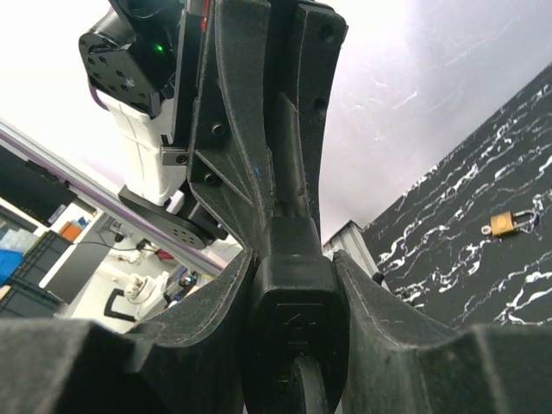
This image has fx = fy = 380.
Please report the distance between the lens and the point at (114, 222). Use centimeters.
The z-distance from the camera to the point at (114, 222) is 101.7 centimeters.
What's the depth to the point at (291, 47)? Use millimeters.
The distance between the lens and the point at (291, 47) is 168 millimeters.
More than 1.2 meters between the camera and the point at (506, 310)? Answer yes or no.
No
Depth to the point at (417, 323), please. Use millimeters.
The point at (417, 323) is at a depth of 76 millimeters.
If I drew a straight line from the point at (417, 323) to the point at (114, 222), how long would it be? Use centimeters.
Going straight from the point at (417, 323) to the point at (114, 222) covers 104.6 centimeters.
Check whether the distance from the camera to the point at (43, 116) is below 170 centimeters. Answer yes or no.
Yes
